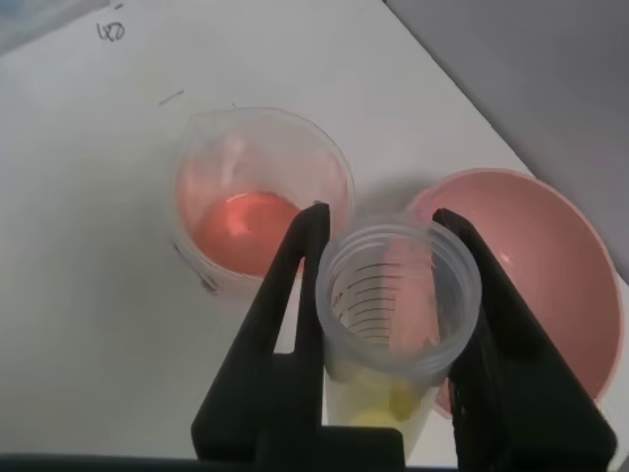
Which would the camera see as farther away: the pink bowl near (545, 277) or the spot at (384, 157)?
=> the spot at (384, 157)
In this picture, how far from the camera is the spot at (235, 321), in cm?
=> ~27.1 cm
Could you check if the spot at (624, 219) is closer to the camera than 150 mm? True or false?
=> false
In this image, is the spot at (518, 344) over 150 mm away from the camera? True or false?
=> false
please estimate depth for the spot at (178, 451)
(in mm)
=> ~248 mm
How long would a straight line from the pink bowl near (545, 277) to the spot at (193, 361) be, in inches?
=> ~9.2 in
